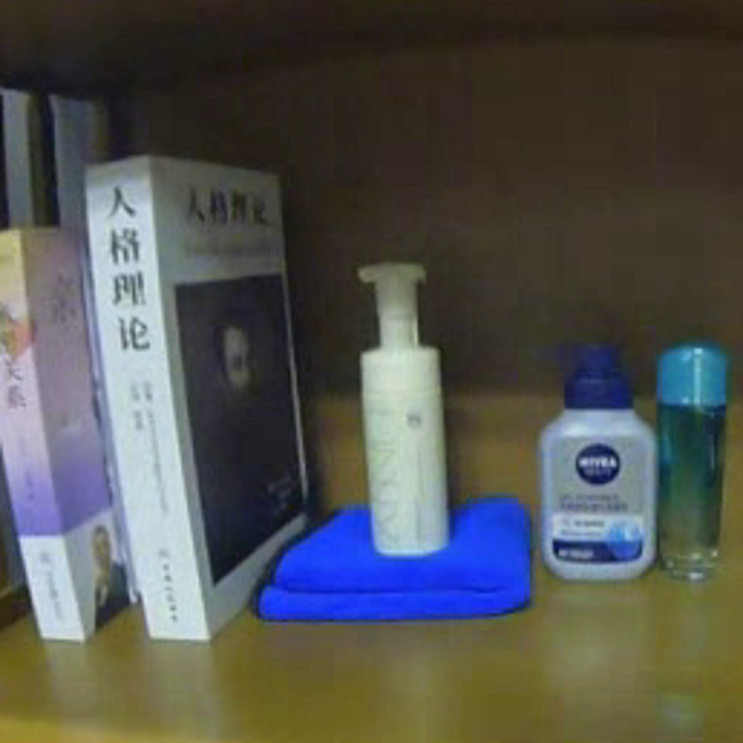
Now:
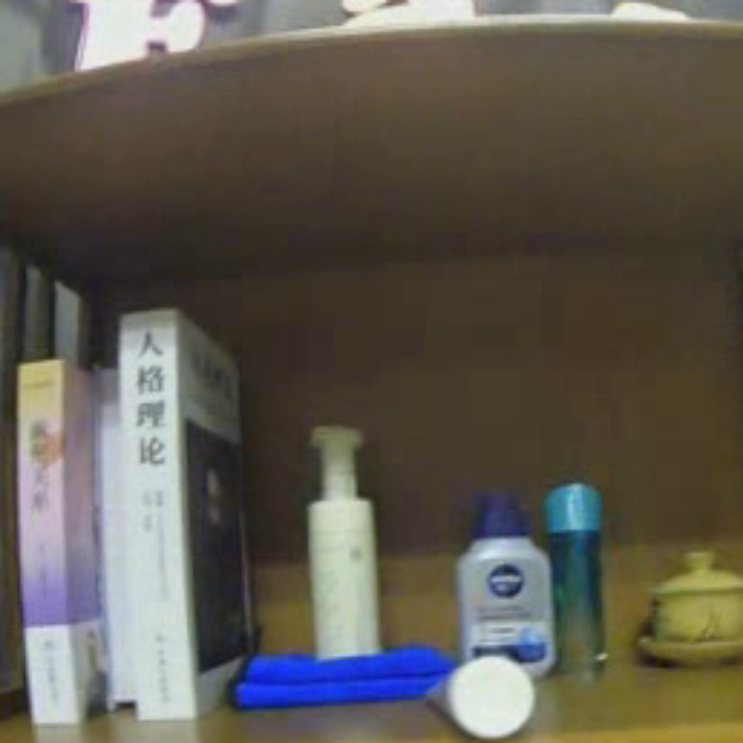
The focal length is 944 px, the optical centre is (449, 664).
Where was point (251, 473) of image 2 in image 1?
[304, 303]
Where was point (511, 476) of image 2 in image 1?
[619, 323]
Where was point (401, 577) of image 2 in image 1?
[481, 425]
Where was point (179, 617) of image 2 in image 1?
[184, 527]
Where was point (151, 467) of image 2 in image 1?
[135, 353]
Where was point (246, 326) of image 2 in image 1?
[293, 132]
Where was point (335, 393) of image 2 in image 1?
[408, 204]
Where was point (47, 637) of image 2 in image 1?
[42, 548]
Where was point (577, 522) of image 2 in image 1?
[696, 394]
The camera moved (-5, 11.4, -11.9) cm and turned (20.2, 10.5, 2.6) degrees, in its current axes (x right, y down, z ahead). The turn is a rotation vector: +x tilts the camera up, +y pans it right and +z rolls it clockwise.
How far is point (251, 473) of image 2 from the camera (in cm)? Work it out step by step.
In image 1: (304, 303)
Lens distortion: too large to triangulate
Depth ~ 70.5 cm
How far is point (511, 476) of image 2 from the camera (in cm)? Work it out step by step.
In image 1: (619, 323)
Lens distortion: too large to triangulate
Depth ~ 70.0 cm
